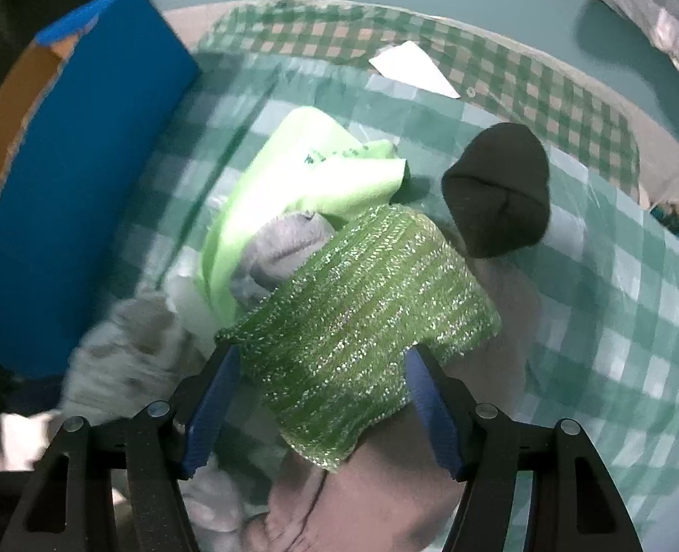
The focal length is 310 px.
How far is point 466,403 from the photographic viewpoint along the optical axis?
0.079 m

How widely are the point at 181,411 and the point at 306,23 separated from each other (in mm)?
849

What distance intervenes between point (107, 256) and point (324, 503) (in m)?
0.228

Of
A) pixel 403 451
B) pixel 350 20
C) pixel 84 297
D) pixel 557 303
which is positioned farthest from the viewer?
pixel 350 20

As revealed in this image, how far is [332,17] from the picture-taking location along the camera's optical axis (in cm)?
56.7

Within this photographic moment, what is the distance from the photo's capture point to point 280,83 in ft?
0.645

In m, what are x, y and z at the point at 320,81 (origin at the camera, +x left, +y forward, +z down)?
(0.012, 0.193, -0.141)

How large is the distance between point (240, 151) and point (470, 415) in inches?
7.87

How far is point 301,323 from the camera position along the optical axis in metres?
0.116

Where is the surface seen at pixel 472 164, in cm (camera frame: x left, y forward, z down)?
(-6.4, 13.3, -5.3)

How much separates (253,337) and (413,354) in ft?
0.199

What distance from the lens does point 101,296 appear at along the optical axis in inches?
7.52

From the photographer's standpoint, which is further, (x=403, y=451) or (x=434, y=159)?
(x=434, y=159)

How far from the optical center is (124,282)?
19.0 centimetres

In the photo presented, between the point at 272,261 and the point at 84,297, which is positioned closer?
the point at 272,261

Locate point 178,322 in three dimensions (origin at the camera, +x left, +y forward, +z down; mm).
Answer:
(76, 132, 22)

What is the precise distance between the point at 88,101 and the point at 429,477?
0.275 meters

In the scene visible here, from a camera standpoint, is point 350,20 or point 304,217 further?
point 350,20

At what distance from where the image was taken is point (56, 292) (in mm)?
149

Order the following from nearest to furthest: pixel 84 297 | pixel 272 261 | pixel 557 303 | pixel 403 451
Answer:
pixel 403 451, pixel 272 261, pixel 557 303, pixel 84 297

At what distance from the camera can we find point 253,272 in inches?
5.44

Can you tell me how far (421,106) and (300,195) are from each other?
4.31 inches

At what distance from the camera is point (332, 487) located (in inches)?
4.47
